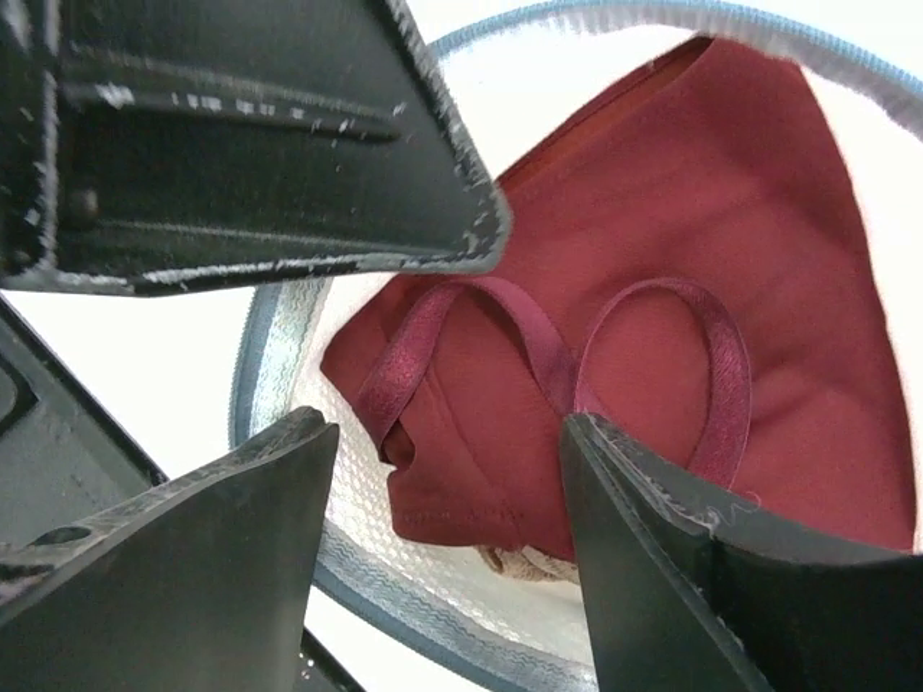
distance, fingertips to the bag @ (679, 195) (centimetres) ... 10.7
